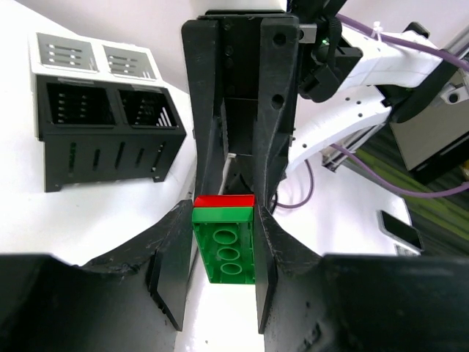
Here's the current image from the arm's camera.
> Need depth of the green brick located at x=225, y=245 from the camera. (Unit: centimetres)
approximately 16.0 centimetres
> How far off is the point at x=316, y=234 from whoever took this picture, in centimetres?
approximately 64.2 centimetres
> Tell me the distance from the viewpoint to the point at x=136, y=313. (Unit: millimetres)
approximately 62 millimetres
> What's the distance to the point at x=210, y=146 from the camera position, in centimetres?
approximately 18.2 centimetres
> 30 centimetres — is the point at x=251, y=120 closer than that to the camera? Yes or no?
yes
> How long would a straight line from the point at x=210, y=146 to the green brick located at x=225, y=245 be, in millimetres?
approximately 62 millimetres
